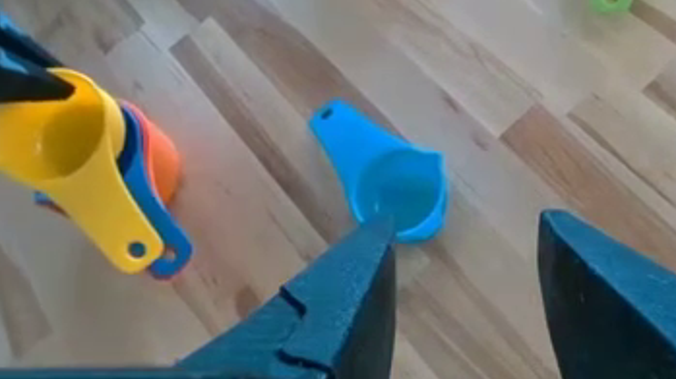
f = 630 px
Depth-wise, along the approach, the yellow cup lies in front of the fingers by 27.1cm.
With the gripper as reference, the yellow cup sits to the left.
